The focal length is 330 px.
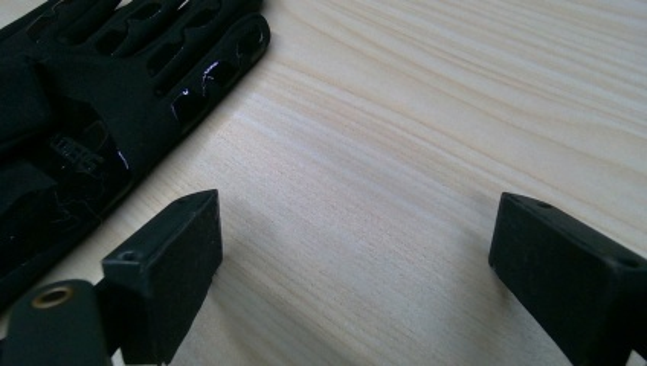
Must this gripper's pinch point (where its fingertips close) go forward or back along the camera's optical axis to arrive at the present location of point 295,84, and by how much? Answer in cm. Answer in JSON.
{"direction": "forward", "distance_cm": 2.5}

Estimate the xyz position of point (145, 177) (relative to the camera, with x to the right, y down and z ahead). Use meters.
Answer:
(-0.062, -0.002, 0.116)

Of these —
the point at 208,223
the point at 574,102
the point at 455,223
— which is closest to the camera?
the point at 208,223

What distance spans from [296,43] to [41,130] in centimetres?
10.1

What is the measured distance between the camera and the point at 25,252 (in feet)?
0.318

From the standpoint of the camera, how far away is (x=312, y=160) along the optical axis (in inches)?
4.71

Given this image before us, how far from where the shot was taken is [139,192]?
4.45 inches

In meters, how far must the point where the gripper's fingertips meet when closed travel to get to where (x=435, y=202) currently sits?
0.029

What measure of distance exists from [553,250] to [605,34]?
0.147 m

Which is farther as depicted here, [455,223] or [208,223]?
[455,223]

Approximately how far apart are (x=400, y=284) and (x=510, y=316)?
3.2 cm

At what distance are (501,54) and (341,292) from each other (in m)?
0.126

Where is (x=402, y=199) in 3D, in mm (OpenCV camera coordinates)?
(27, 6, 113)

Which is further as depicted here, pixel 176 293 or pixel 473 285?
pixel 473 285

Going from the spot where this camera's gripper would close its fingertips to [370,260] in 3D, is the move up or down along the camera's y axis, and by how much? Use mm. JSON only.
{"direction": "down", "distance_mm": 18}

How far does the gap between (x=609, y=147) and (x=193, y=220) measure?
0.146 meters

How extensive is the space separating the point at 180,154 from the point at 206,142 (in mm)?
10

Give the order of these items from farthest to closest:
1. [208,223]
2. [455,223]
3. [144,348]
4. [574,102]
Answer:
[574,102]
[455,223]
[208,223]
[144,348]

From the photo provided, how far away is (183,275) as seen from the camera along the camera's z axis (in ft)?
0.226

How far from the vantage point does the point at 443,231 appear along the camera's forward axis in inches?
4.24

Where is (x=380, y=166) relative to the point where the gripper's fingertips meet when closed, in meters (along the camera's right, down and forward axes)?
(0.012, -0.012, 0.007)

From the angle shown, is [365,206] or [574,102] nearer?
[365,206]

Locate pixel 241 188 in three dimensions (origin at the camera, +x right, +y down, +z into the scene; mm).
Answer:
(-28, 2, 114)

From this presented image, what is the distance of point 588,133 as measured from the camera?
0.126 m

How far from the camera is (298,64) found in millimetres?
143

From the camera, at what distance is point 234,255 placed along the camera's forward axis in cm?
10.3

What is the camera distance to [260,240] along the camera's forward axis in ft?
0.346
